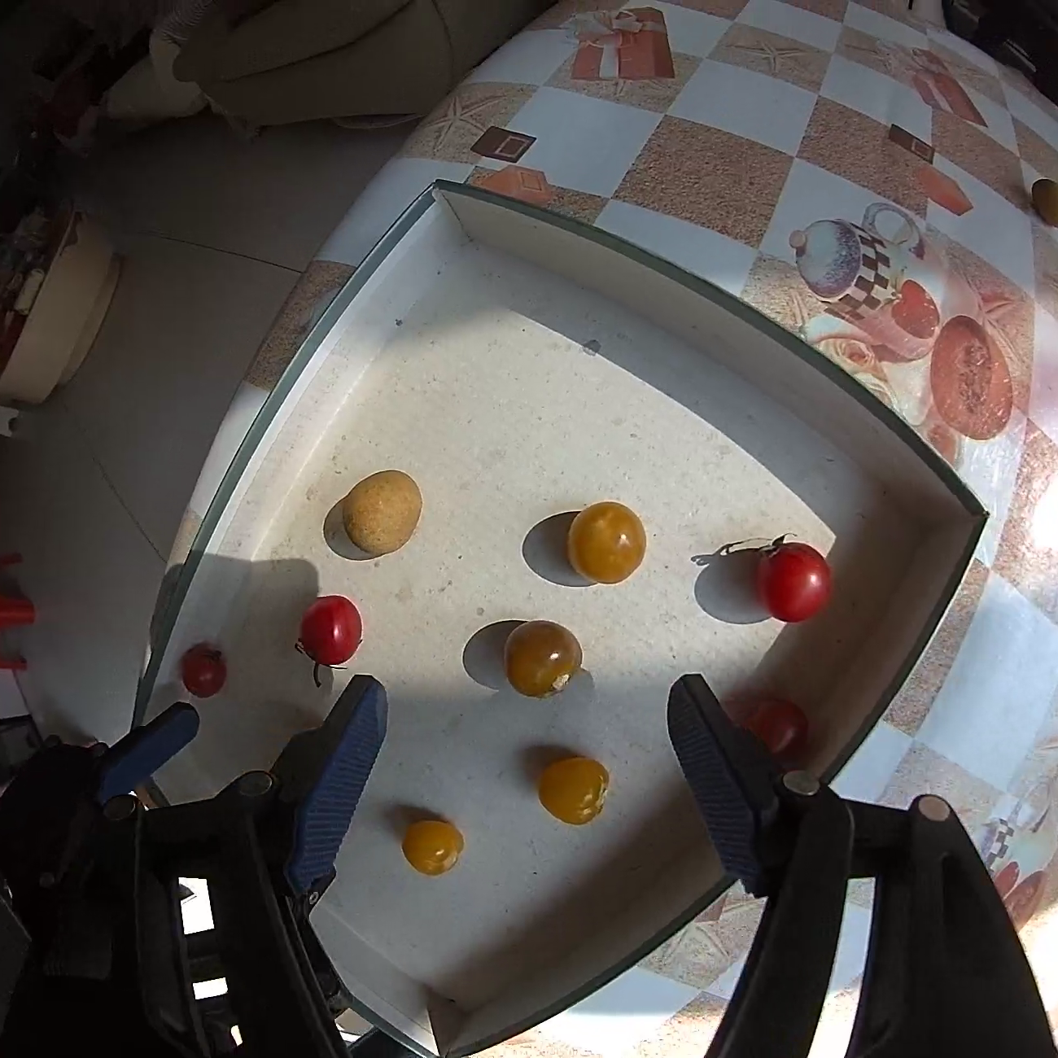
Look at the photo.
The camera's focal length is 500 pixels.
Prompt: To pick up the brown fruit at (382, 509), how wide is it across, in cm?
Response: 2.6 cm

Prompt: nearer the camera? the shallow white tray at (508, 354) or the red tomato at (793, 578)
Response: The red tomato

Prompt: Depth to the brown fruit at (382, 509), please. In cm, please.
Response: 14.8 cm

